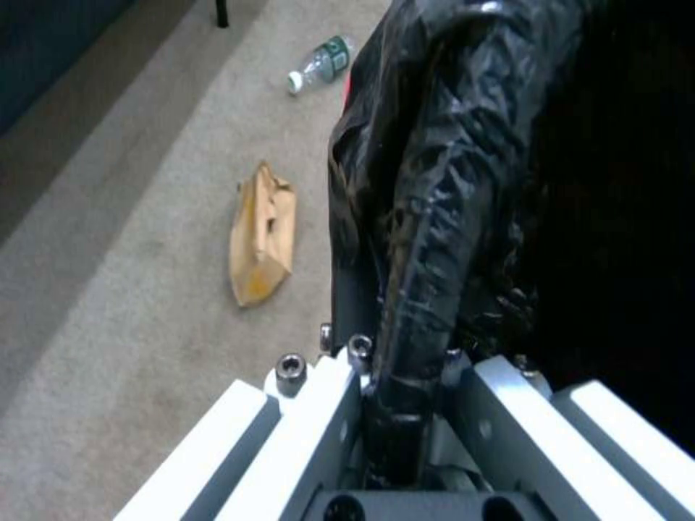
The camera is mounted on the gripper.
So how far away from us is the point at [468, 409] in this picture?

About 91 mm

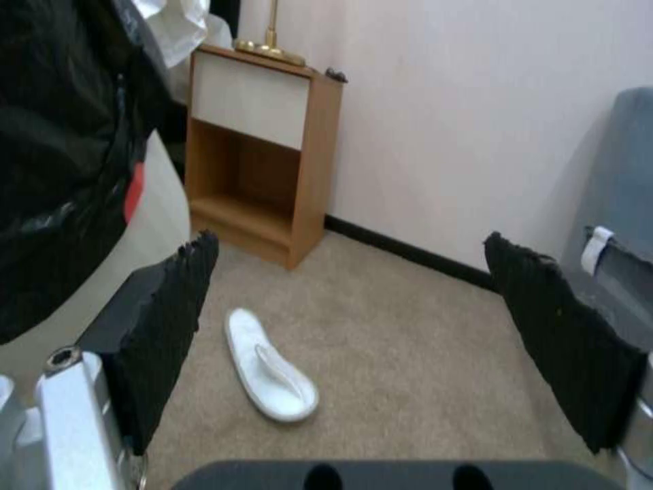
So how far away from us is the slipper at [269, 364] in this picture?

About 610 mm

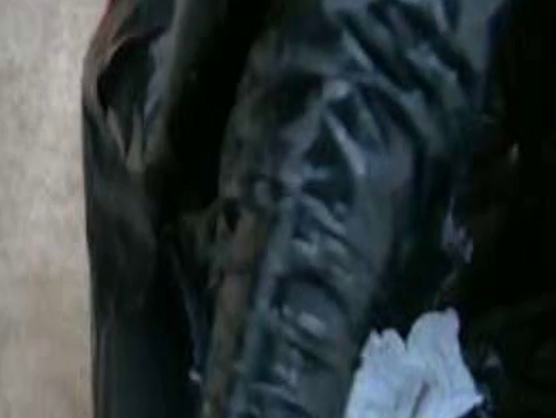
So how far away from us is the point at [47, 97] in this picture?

About 623 mm

